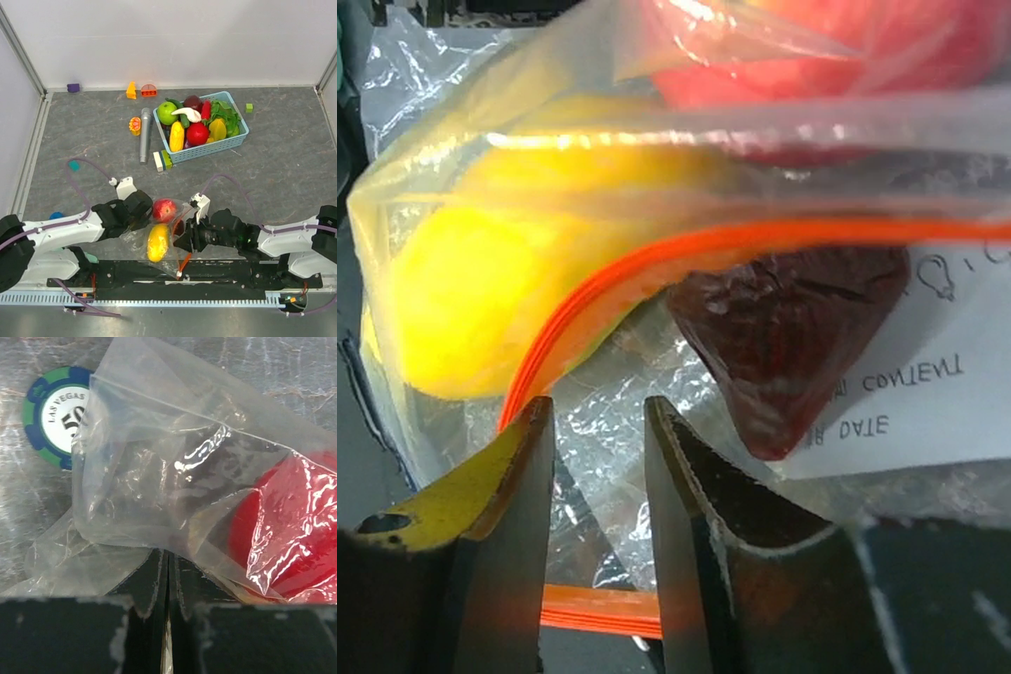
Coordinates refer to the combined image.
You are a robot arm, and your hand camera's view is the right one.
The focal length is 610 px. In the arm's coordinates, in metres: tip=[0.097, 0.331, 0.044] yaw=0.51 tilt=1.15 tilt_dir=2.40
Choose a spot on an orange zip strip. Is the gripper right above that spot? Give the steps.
Orange zip strip: at (883, 232)
Where the gripper would land: (671, 412)
Error right in the picture ≈ 0.063 m
Error up in the picture ≈ 0.039 m
Picture right, in the arm's axes = (cos(yaw), sin(yaw)) = (cos(0.51), sin(0.51)) = (0.873, 0.488)
Picture up, in the arm's axes = (-sin(yaw), cos(yaw)) = (-0.488, 0.873)
Move = error right × picture right + error up × picture up = 0.063 × (0.873, 0.488) + 0.039 × (-0.488, 0.873) = (0.036, 0.065) m
Goal = tip + move = (0.097, 0.331) + (0.036, 0.065) = (0.133, 0.396) m
Distance to move = √(0.036² + 0.065²) = 0.074 m
Lined up (within 0.02 m)? 0.074 ≥ 0.02, so no
